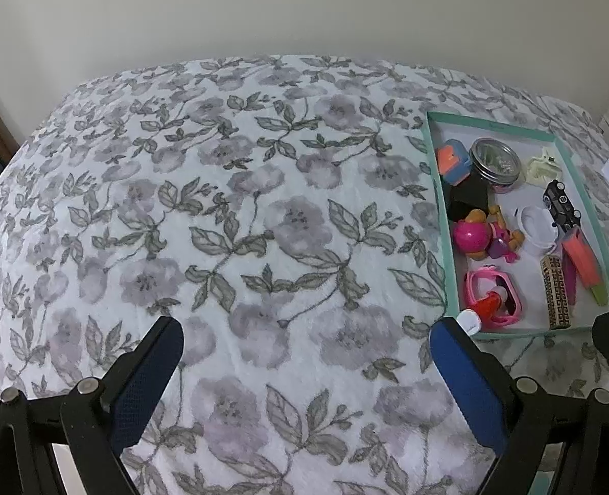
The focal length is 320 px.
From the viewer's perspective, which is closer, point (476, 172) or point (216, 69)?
point (476, 172)

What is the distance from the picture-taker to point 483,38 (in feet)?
1.381

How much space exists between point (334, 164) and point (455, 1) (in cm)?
40.9

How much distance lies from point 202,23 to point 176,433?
0.694 metres

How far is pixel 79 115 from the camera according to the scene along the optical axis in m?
0.508

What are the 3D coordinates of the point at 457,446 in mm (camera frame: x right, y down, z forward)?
(126, 167, 200)

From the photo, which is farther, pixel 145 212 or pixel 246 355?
pixel 145 212

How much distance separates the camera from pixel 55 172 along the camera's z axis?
0.414 metres

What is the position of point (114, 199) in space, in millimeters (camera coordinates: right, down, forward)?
(-254, -61, 362)

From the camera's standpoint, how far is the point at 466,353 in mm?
87

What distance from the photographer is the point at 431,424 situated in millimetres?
214

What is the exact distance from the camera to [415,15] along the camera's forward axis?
42.6cm

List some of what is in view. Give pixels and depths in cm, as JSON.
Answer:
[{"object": "cloth", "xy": [204, 214], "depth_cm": 34.0}]

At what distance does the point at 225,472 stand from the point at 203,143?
1.291 feet

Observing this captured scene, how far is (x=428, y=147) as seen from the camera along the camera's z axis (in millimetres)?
355

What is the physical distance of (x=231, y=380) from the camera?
247mm

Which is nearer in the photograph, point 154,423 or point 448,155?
point 154,423

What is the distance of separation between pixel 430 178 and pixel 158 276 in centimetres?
32.6
